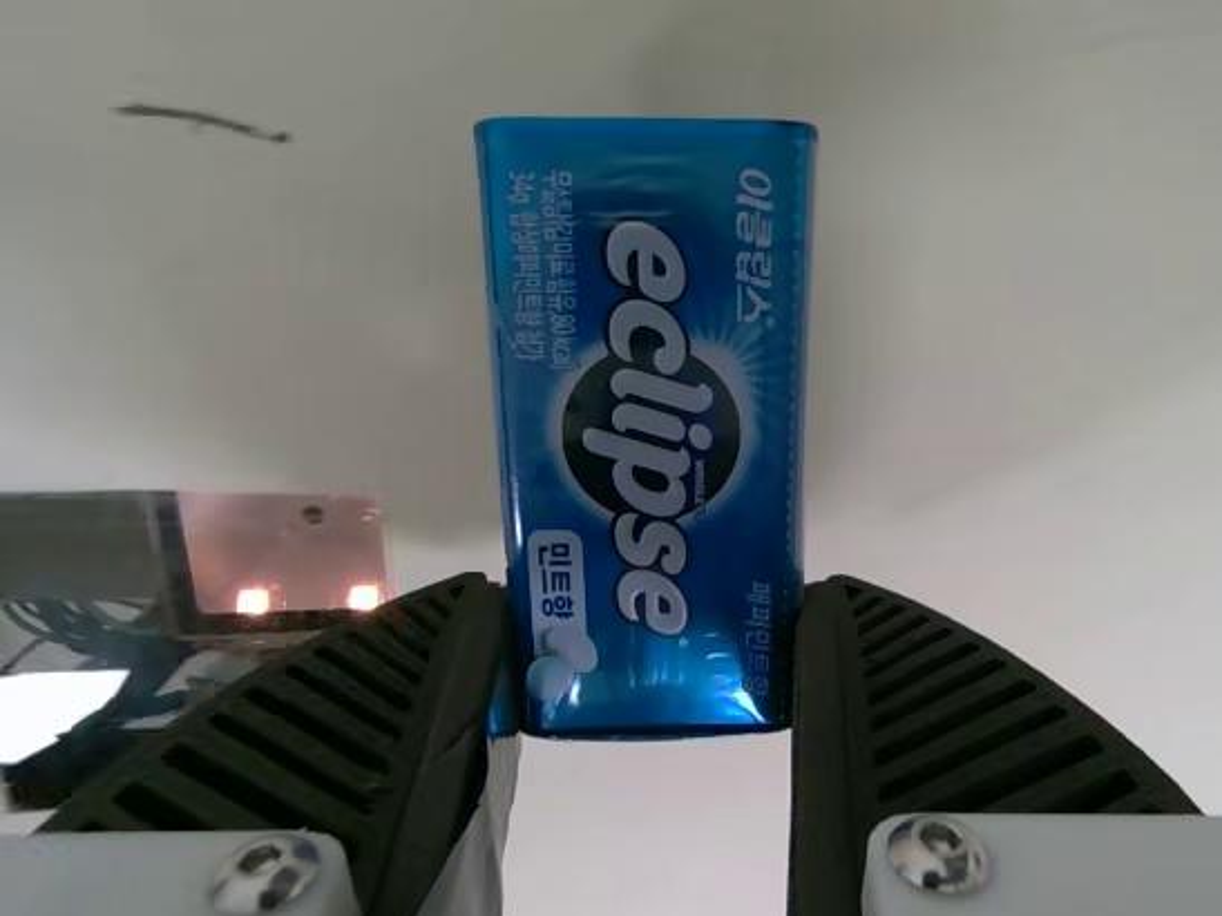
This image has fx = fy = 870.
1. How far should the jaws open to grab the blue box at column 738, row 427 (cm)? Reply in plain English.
The blue box at column 738, row 427 measures 3.7 cm across.
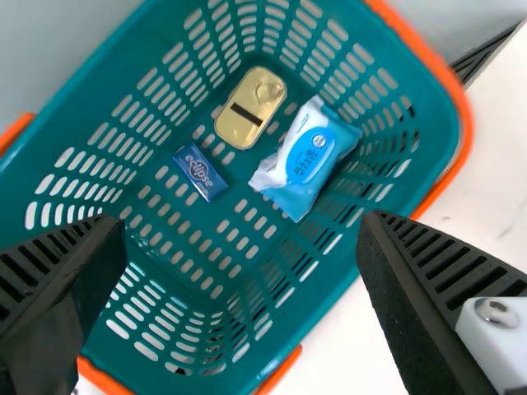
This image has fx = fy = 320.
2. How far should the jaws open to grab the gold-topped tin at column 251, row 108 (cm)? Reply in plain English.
The gold-topped tin at column 251, row 108 measures 5.9 cm across.
